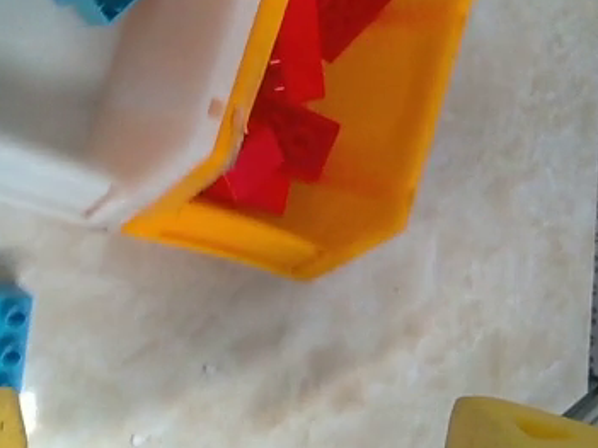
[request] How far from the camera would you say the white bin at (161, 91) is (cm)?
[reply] 25.7 cm
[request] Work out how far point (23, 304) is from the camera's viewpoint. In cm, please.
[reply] 26.2 cm
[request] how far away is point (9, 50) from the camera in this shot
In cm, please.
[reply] 25.5 cm
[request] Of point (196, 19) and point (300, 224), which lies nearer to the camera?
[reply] Point (196, 19)
